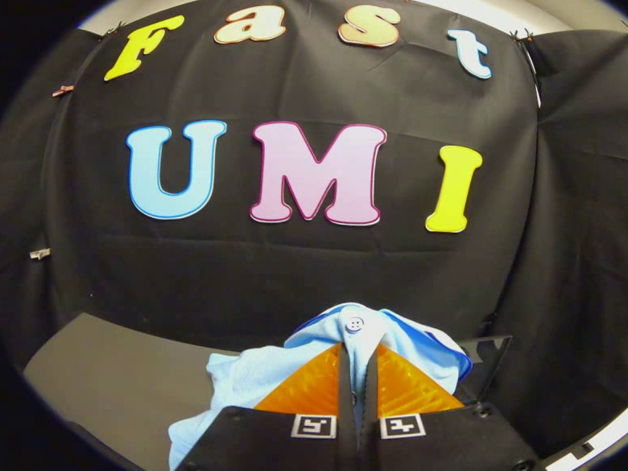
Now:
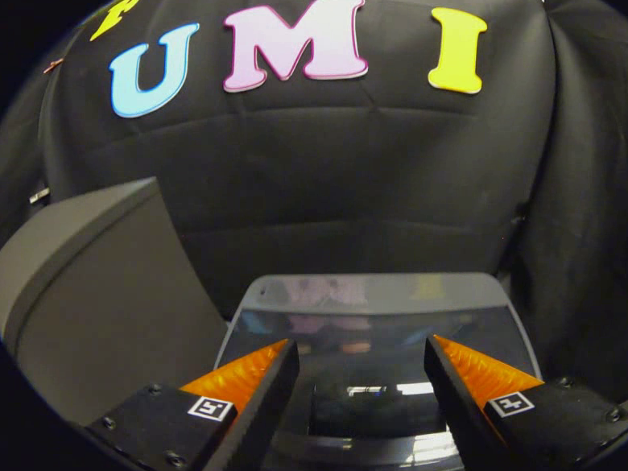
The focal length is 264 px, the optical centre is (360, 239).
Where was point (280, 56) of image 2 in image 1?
[306, 194]
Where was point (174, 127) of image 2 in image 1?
[196, 241]
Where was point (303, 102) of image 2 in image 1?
[321, 243]
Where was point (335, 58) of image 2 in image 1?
[354, 205]
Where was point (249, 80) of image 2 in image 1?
[275, 213]
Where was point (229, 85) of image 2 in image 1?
[255, 214]
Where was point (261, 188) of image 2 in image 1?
[277, 309]
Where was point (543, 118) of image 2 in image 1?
[512, 242]
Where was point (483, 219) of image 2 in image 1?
[457, 328]
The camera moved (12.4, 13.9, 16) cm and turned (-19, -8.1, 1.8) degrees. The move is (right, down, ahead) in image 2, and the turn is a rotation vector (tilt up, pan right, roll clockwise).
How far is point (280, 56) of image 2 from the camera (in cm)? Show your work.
Same point in image 1: (306, 194)
Lens distortion: too large to triangulate
Depth ≈ 44.5 cm
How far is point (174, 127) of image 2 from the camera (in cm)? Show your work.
Same point in image 1: (196, 241)
Lens distortion: too large to triangulate
Depth ≈ 50.2 cm
